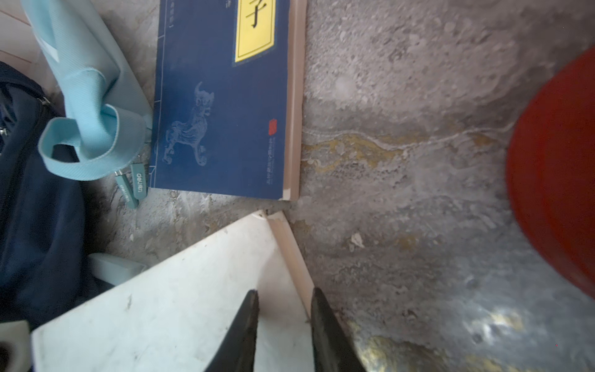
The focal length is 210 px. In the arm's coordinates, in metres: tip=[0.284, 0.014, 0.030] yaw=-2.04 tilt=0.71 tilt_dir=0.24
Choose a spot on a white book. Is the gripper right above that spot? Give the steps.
White book: at (161, 306)
Going straight down, the gripper lands at: (281, 300)
Offset right in the picture ≈ -0.056 m
Offset up in the picture ≈ -0.006 m
Picture right, in the arm's axes = (cos(yaw), sin(yaw)) = (cos(-2.04), sin(-2.04)) = (-0.452, -0.892)
Picture up, in the arm's axes = (-sin(yaw), cos(yaw)) = (0.892, -0.452)
Move = offset right × picture right + offset up × picture up = -0.056 × (-0.452, -0.892) + (-0.006) × (0.892, -0.452) = (0.020, 0.053) m
New position = tip + move = (0.284, 0.014) + (0.020, 0.053) = (0.304, 0.067) m
Length of the move = √(0.020² + 0.053²) = 0.057 m
Lined up (within 0.02 m)? 0.057 ≥ 0.02, so no
